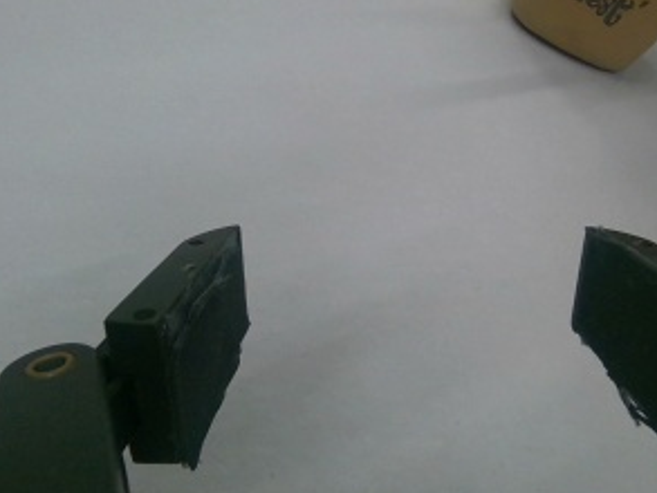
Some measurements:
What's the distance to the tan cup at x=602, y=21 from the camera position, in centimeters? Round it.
23 centimeters
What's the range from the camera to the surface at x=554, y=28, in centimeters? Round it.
25 centimeters
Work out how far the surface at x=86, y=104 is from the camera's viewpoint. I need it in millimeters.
175 millimeters
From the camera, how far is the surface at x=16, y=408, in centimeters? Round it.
6 centimeters
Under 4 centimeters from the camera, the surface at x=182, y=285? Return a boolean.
False
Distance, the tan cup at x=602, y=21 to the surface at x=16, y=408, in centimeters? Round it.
28 centimeters
